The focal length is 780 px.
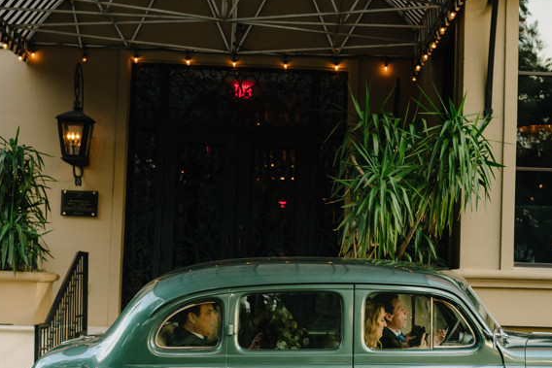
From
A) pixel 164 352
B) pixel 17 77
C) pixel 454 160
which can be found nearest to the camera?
pixel 164 352

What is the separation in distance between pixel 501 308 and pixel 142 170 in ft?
16.4

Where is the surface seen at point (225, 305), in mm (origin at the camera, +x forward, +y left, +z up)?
(4838, 303, -748)

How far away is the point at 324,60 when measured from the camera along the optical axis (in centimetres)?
1014

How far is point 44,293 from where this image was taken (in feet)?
25.8

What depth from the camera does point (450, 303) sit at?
4.77 meters

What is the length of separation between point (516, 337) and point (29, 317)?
15.6 feet

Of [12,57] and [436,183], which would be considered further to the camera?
[12,57]

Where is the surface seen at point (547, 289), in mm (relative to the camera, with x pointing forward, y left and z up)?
(7373, -2655, -1032)

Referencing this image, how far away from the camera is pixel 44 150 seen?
10.1 meters

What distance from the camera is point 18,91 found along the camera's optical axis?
33.5ft

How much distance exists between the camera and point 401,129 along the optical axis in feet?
24.5

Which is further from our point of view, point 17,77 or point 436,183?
point 17,77

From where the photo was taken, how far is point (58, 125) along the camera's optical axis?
9.80 meters

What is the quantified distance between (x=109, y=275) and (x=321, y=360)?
5557 millimetres

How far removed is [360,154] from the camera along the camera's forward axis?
7.93 m

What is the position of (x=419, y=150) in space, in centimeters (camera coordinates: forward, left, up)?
(728, -135, 31)

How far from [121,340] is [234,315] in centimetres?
70

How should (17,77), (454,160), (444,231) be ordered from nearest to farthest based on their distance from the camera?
(454,160) → (444,231) → (17,77)

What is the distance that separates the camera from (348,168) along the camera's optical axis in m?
9.31

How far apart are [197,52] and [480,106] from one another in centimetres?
399

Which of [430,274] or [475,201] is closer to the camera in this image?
[430,274]

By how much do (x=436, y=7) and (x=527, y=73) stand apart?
118cm
